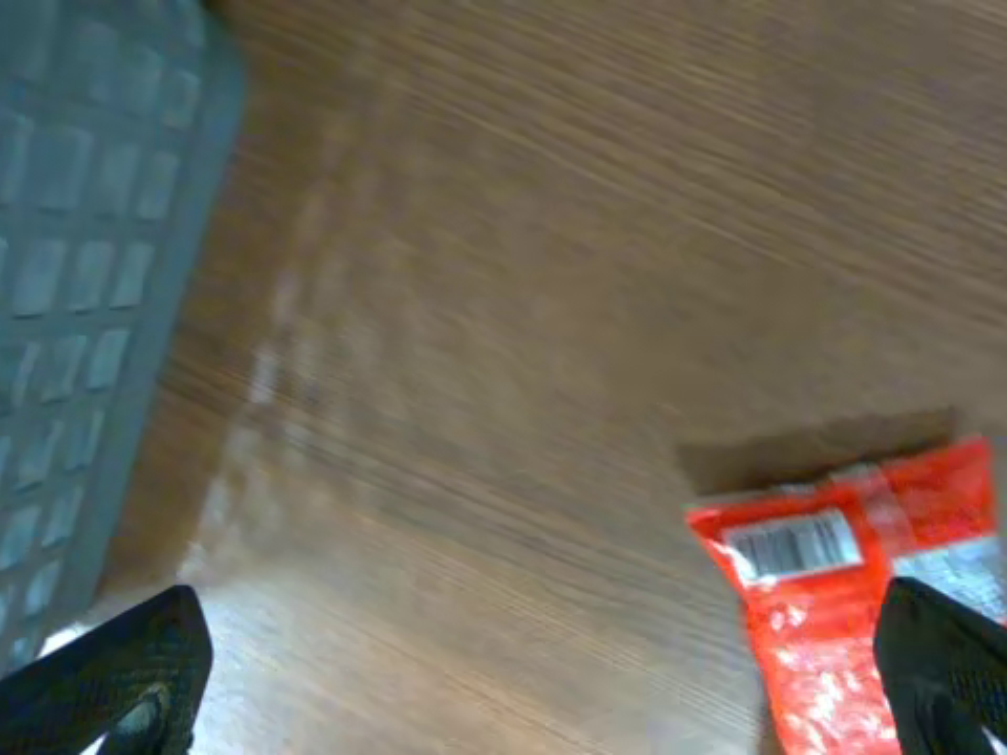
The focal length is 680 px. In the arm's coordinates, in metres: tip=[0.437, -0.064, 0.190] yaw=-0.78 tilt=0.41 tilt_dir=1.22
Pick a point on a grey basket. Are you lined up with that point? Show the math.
Grey basket: at (57, 105)
Spot straight below the gripper: (629, 419)
Offset right in the picture ≈ -0.163 m
Offset up in the picture ≈ 0.104 m
Picture right, in the arm's axes = (cos(yaw), sin(yaw)) = (cos(-0.78), sin(-0.78)) = (0.711, -0.703)
Picture up, in the arm's axes = (-sin(yaw), cos(yaw)) = (0.703, 0.711)
Move = offset right × picture right + offset up × picture up = -0.163 × (0.711, -0.703) + 0.104 × (0.703, 0.711) = (-0.043, 0.189) m
Goal = tip + move = (0.437, -0.064) + (-0.043, 0.189) = (0.394, 0.125) m
Length of the move = √((-0.043)² + 0.189²) = 0.194 m
Lined up (within 0.02 m)? 0.194 ≥ 0.02, so no
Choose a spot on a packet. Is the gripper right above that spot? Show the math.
Packet: at (808, 544)
Spot straight below the gripper: (629, 419)
Offset right in the picture ≈ 0.068 m
Offset up in the picture ≈ -0.041 m
Picture right, in the arm's axes = (cos(yaw), sin(yaw)) = (cos(-0.78), sin(-0.78)) = (0.711, -0.703)
Picture up, in the arm's axes = (-sin(yaw), cos(yaw)) = (0.703, 0.711)
Move = offset right × picture right + offset up × picture up = 0.068 × (0.711, -0.703) + (-0.041) × (0.703, 0.711) = (0.020, -0.077) m
Goal = tip + move = (0.437, -0.064) + (0.020, -0.077) = (0.457, -0.141) m
Length of the move = √(0.020² + (-0.077)²) = 0.080 m
Lined up (within 0.02 m)? 0.080 ≥ 0.02, so no
